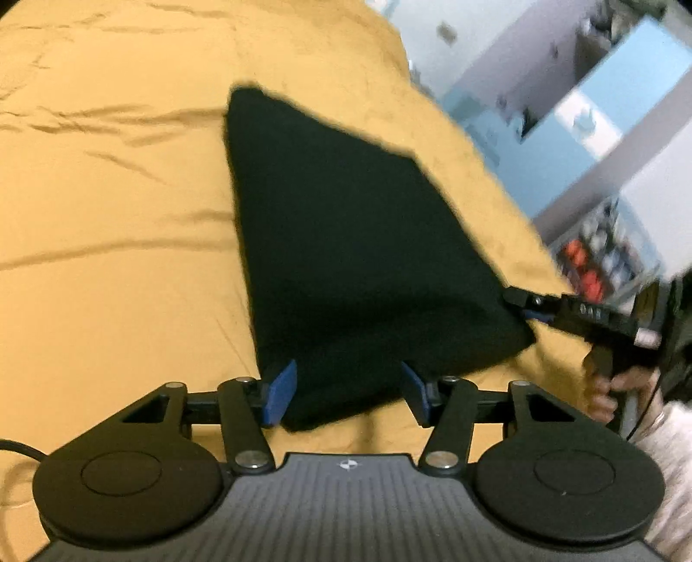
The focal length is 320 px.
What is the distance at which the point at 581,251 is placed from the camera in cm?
150.2

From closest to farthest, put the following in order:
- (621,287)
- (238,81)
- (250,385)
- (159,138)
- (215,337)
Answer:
(250,385) < (215,337) < (159,138) < (238,81) < (621,287)

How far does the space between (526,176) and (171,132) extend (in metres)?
1.75

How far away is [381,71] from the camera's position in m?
0.93

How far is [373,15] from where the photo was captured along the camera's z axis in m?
1.20

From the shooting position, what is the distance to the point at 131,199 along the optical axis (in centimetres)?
19.1

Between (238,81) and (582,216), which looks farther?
(582,216)

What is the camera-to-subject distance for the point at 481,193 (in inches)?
24.63

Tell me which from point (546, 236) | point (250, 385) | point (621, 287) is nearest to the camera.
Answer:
point (250, 385)

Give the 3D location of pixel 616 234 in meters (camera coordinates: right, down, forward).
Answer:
(1.504, -0.310, 1.321)

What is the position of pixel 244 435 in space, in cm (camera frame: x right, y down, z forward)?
(-2.6, 3.6, 7.1)

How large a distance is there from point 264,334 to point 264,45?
27.30 inches

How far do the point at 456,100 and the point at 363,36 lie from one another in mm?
1007

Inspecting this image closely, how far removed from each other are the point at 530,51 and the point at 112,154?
209.9cm

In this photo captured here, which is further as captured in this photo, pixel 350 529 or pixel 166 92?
pixel 166 92

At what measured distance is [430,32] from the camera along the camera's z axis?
4.863 ft

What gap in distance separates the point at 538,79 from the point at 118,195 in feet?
7.35

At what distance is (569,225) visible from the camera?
160.3 centimetres

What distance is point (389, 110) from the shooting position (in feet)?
2.09

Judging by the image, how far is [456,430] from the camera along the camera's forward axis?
0.236 ft

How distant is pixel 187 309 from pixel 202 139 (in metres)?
0.19

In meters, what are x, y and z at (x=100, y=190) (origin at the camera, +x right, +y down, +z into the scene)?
(-0.185, -0.074, 0.179)

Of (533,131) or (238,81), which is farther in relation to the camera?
(533,131)
